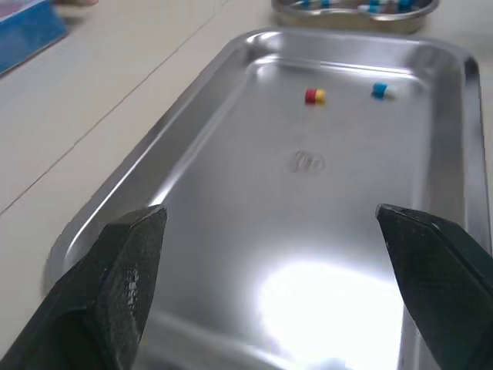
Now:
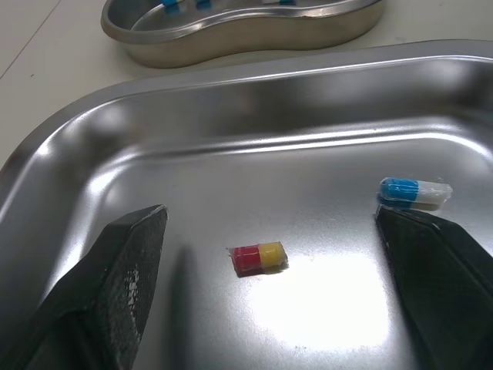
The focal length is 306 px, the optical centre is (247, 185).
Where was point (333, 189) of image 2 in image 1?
[354, 88]
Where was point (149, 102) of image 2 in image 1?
[287, 38]
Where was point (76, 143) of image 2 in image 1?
[251, 48]
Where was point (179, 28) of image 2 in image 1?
[308, 12]
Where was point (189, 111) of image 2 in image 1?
[303, 46]
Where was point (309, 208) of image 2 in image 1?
[340, 92]
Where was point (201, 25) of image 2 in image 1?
[320, 12]
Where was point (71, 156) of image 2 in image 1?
[248, 52]
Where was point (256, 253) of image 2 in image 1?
[315, 95]
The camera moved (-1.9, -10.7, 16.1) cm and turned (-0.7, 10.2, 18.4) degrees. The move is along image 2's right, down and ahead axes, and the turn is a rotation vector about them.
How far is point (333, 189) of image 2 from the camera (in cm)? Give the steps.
Same point in image 1: (354, 88)
Lens distortion: small
Without the rotation = (354, 88) rotated by (0.7, -10.2, -18.4) degrees = (262, 68)
Shift in y = 68 − 189 = -121 px
Pixels from centre = 68 − 185 = -117 px
Depth = (focal length × move down − pixels from centre × move ahead) ÷ shift = (306 × (-10.7) − (-117) × 16.1) ÷ (-121) = (-3274.2 − (-1883.7)) ÷ (-121) = -1390.5 ÷ (-121) = 11.5 cm
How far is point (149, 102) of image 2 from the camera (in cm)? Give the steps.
Same point in image 1: (287, 38)
Lens distortion: small
Without the rotation = (287, 38) rotated by (0.7, -10.2, -18.4) degrees = (184, 36)
Shift in y = 36 − 102 = -66 px
Pixels from centre = 36 − 185 = -149 px
Depth = (focal length × move down − pixels from centre × move ahead) ÷ shift = (306 × (-10.7) − (-149) × 16.1) ÷ (-66) = (-3274.2 − (-2398.9)) ÷ (-66) = -875.3 ÷ (-66) = 13.3 cm
